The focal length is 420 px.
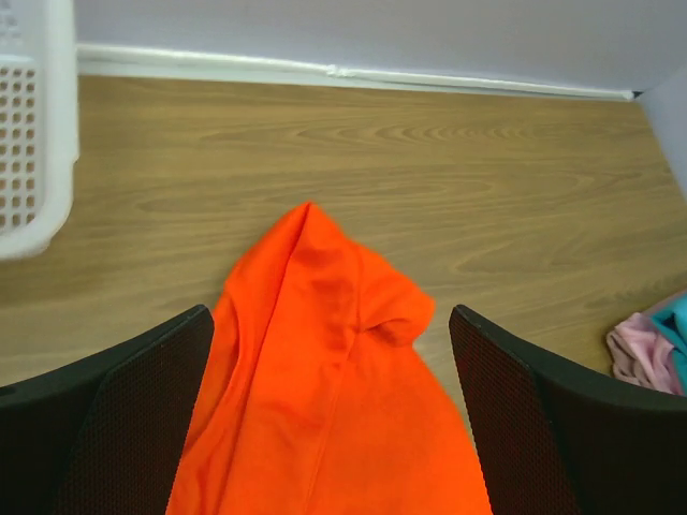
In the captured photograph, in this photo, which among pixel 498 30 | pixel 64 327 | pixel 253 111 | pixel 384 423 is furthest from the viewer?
pixel 498 30

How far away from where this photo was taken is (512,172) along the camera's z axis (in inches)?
20.85

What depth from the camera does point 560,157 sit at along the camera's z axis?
1.873 ft

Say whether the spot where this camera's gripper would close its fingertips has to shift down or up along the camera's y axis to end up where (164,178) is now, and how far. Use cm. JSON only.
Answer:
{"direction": "up", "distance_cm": 9.6}

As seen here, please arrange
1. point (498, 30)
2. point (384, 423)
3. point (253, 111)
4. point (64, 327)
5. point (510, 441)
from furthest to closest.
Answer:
1. point (498, 30)
2. point (253, 111)
3. point (384, 423)
4. point (64, 327)
5. point (510, 441)

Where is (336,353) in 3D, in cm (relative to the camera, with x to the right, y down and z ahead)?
(-0.9, 8.0, 37.0)

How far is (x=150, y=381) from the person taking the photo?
104mm

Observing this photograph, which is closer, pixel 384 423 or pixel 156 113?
pixel 384 423

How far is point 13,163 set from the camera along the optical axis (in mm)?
341

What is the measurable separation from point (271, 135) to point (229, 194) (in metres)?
0.083

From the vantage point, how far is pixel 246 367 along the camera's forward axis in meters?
0.342

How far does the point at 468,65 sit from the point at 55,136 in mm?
484

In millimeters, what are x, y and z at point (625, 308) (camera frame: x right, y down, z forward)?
(345, 57, 515)

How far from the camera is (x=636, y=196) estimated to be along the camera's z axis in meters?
0.595

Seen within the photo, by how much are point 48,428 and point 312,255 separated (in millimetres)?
307

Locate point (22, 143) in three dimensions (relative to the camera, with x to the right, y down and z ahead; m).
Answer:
(-0.271, -0.100, 0.347)

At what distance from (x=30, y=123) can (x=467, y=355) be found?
0.409 m

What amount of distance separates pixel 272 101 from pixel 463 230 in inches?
9.94

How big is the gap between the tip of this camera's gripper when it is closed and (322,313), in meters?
0.230

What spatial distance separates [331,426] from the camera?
35.4 cm

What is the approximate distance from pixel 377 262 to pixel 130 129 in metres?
0.261

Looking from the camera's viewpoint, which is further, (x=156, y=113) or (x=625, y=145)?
(x=625, y=145)

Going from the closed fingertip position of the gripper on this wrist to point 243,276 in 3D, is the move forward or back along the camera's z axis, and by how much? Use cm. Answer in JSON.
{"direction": "forward", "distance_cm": 20.9}

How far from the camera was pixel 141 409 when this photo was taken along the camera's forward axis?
9.9 cm

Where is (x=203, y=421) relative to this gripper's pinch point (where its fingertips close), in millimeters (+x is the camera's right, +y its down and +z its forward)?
(-104, 104, 174)

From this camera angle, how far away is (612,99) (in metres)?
0.667

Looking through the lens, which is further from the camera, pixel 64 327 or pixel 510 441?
pixel 64 327
